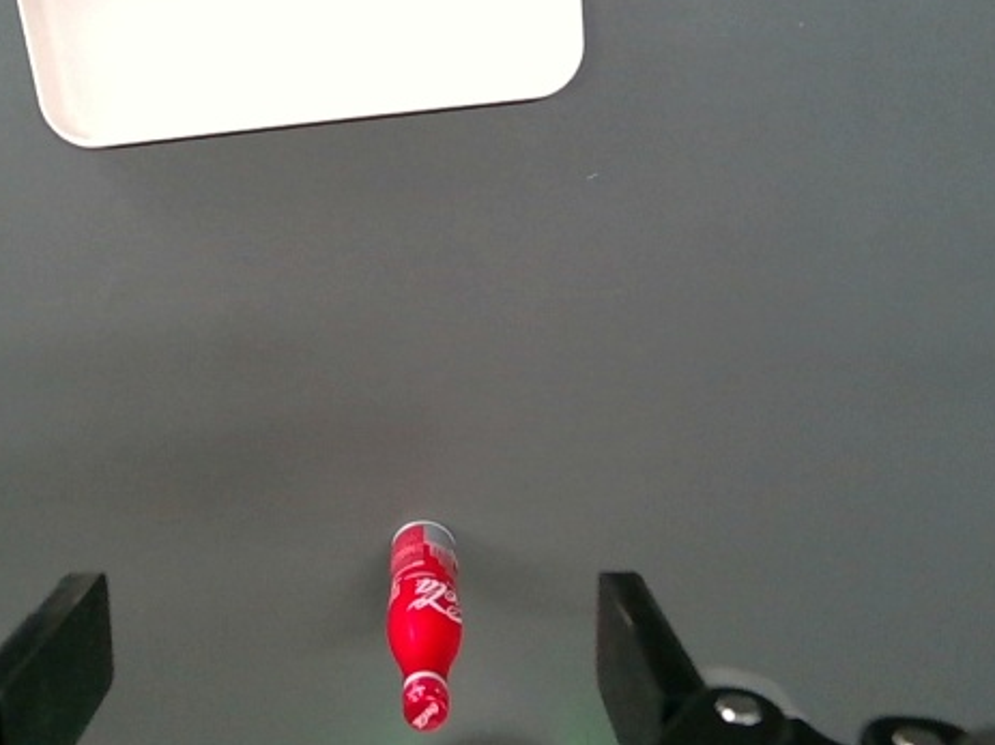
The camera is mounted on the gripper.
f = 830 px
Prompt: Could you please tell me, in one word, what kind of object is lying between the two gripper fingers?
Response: Bottle

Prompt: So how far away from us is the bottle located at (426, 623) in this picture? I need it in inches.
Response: 21.8 inches.

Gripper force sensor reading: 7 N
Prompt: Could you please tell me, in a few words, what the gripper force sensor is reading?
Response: It reads 7 N

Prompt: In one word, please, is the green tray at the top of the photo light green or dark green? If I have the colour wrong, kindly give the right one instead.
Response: White

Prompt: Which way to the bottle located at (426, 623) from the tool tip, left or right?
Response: Right.

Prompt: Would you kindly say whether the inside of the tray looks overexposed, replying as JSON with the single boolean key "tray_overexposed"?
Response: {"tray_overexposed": true}

